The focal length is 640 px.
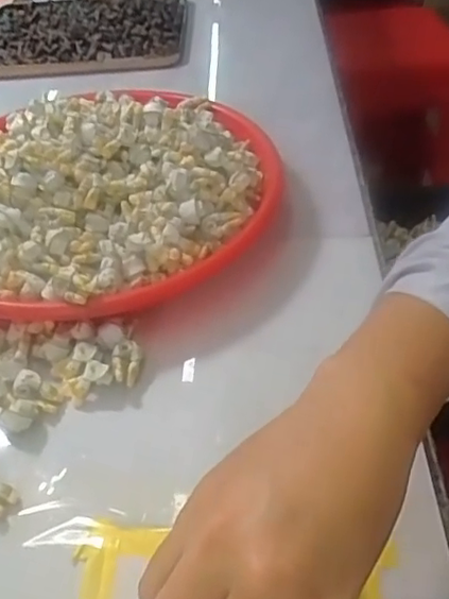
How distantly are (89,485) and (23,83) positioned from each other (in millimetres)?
539

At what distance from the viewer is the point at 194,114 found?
0.543 metres

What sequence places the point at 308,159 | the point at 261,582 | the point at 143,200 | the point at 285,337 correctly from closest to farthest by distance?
the point at 261,582, the point at 285,337, the point at 143,200, the point at 308,159

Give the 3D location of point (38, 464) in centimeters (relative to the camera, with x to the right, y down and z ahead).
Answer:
(-10.2, 9.0, 35.1)

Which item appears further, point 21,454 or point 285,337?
point 285,337

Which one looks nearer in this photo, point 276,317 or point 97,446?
point 97,446

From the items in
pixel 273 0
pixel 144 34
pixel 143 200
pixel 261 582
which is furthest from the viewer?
pixel 273 0

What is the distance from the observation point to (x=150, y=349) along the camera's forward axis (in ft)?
1.288

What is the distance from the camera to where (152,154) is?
0.493 m

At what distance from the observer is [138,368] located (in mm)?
387

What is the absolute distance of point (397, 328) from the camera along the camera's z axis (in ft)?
0.957

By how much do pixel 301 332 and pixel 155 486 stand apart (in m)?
0.138

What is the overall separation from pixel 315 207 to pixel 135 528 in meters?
0.283

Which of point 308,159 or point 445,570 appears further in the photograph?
point 308,159

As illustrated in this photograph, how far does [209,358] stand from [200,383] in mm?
19

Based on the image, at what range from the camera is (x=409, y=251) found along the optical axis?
33.5 centimetres

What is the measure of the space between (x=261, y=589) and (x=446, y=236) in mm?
197

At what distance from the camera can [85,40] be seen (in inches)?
28.64

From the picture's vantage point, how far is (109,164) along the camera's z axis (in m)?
0.494

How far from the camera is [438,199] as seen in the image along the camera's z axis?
78.5cm

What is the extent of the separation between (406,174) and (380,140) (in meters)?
0.132

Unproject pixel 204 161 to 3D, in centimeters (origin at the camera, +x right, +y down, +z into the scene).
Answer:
(-1.5, -10.3, 47.7)

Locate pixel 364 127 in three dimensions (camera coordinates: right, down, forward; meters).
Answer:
(0.320, -0.393, 1.475)
